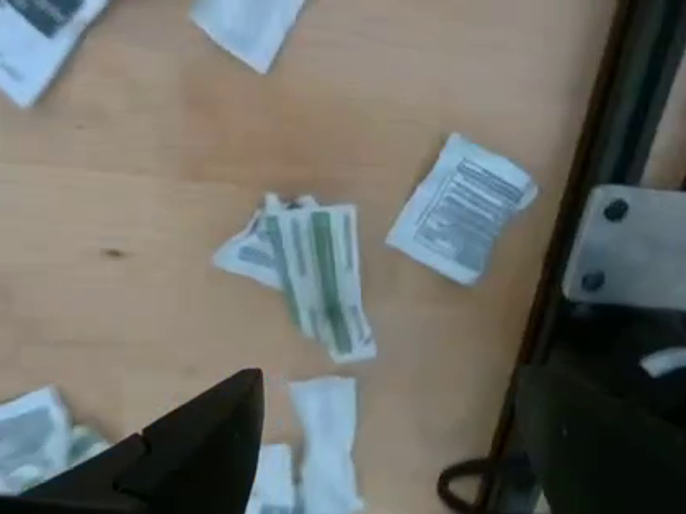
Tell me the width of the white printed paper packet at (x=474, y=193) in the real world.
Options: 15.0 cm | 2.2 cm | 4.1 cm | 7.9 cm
4.1 cm
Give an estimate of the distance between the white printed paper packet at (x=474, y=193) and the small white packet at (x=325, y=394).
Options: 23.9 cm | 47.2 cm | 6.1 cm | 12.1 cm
12.1 cm
